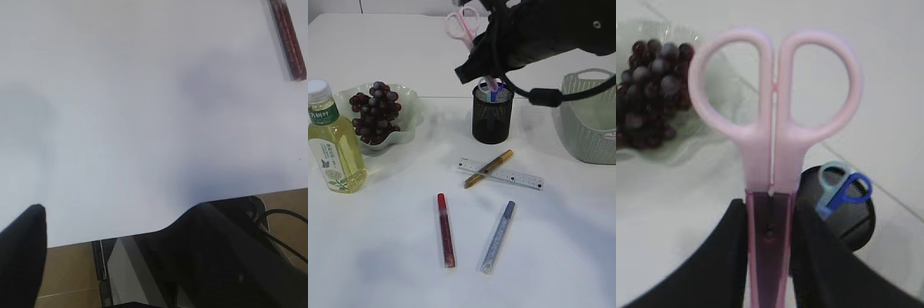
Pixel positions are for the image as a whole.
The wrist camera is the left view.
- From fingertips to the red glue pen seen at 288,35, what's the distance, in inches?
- 13.5 in.
